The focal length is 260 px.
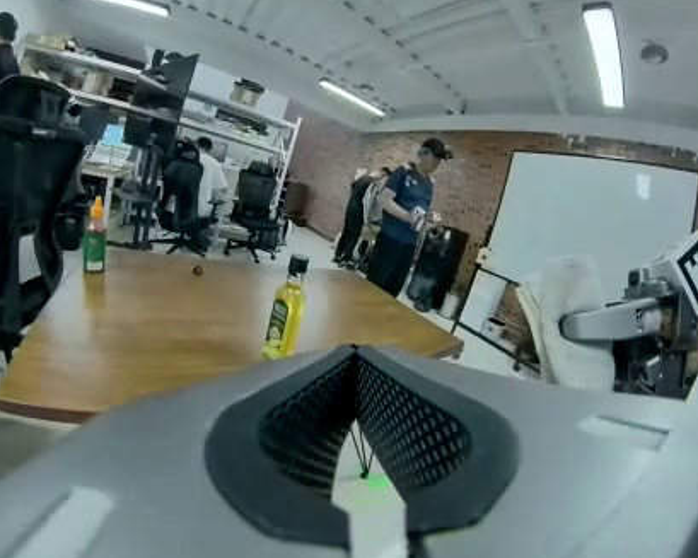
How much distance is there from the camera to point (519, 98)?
242.2 cm

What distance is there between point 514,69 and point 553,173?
1721 mm

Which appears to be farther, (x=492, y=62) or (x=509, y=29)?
(x=492, y=62)

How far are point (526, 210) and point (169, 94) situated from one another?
2663 mm

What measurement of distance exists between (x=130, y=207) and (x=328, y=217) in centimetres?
390.9

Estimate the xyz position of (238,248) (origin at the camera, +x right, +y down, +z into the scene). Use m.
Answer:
(-1.445, -0.364, 3.202)

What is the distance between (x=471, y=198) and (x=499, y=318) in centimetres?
164.7

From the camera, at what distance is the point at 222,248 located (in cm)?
305.7

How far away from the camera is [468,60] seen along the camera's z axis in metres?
2.071

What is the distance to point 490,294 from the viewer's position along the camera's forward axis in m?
2.721

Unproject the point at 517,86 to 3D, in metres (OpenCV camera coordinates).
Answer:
(2.070, -2.222, 2.183)

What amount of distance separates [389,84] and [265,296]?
13.138 ft

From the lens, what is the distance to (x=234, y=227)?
123.89 inches

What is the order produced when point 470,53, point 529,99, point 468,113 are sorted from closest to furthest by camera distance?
point 470,53
point 529,99
point 468,113

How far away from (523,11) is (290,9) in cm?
237.2

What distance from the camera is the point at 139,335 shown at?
1.363 feet

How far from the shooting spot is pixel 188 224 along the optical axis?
220.0cm

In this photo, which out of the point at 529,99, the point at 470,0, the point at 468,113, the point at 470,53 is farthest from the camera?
the point at 468,113

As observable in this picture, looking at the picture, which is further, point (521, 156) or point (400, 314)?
point (521, 156)

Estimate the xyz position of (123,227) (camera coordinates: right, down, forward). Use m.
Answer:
(-2.561, -0.457, 2.358)

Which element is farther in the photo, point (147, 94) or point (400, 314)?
point (147, 94)

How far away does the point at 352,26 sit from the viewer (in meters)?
1.828

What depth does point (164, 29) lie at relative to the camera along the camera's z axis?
1.996 meters
